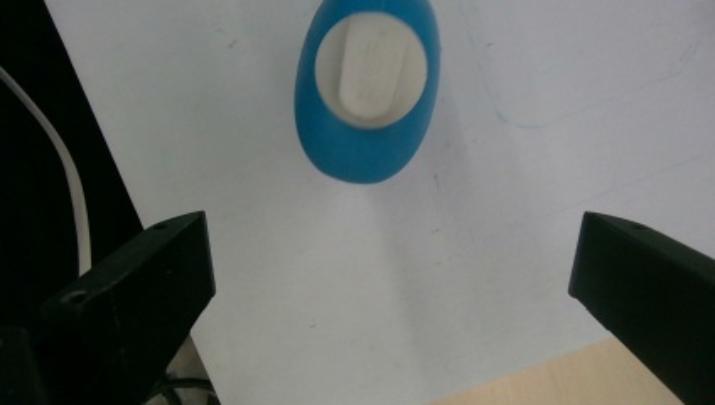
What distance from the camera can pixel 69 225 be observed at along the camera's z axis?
0.333 meters

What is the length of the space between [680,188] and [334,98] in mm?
341

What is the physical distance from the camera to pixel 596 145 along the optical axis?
299 mm

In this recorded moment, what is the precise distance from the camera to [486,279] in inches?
12.08

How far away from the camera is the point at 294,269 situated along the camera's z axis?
0.992ft

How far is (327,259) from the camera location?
302 millimetres

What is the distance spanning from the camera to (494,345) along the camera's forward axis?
31.3cm

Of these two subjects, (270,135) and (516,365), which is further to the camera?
(516,365)

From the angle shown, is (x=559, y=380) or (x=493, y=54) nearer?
(x=493, y=54)

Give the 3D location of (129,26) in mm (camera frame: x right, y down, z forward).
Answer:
(-176, -136, 280)

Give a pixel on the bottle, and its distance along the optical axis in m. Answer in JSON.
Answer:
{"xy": [368, 147], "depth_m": 0.121}

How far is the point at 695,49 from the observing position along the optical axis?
0.961 feet

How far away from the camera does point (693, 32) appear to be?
0.291 metres

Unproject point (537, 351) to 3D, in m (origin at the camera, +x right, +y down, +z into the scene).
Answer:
(0.156, 0.129, 0.314)

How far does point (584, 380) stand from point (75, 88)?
50.2cm

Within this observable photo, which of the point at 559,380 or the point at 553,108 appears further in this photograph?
the point at 559,380

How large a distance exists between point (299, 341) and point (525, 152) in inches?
9.61

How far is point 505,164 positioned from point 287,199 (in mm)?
179
